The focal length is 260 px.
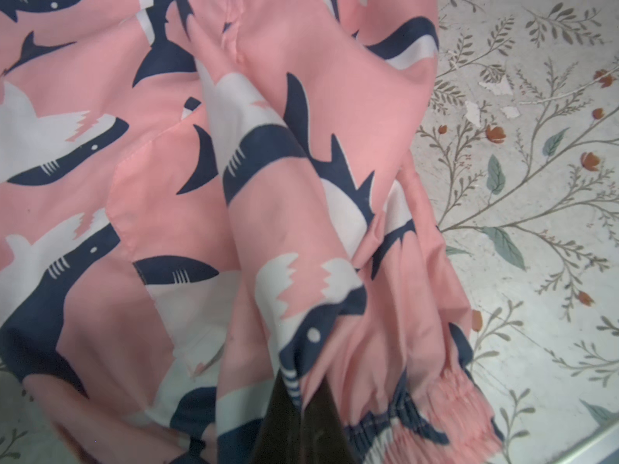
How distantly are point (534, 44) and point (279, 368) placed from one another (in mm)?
245

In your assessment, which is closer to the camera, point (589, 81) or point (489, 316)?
point (489, 316)

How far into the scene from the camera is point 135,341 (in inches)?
5.40

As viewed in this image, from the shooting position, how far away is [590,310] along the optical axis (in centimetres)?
15.0

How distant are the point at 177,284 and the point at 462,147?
18.6 centimetres

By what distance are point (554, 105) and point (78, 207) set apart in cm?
30.0

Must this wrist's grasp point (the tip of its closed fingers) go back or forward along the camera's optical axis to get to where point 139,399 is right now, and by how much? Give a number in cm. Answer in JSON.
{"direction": "forward", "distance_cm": 3.6}

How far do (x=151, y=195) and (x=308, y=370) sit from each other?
0.127 m

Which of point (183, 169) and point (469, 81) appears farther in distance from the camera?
point (469, 81)

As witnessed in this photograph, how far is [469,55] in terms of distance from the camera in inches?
7.03

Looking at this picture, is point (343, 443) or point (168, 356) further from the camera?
point (168, 356)

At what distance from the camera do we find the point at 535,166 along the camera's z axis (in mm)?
165

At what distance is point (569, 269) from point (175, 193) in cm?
22.7

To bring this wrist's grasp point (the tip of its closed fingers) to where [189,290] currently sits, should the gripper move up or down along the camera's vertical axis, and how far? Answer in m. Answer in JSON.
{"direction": "up", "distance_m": 0.020}

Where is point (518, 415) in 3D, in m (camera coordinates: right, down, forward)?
(0.108, 0.089, 0.141)

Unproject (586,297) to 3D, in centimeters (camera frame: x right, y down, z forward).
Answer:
(15.3, 3.4, 15.2)

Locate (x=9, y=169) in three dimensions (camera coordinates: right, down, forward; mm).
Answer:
(-186, -36, 152)

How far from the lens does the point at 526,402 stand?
0.465ft

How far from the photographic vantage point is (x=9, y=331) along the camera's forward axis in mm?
137

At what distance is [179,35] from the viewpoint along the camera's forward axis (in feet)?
0.510

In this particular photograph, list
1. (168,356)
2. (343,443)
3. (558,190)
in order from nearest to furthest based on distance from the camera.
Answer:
1. (343,443)
2. (168,356)
3. (558,190)

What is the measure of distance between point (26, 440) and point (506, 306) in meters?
0.273

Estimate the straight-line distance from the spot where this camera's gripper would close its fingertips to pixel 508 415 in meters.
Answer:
0.123

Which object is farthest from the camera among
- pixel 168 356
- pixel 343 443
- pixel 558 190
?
pixel 558 190

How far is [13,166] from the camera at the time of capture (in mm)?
152

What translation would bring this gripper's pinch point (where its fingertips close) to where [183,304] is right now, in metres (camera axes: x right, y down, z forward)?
(-0.064, -0.013, 0.043)

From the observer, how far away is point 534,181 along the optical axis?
164 mm
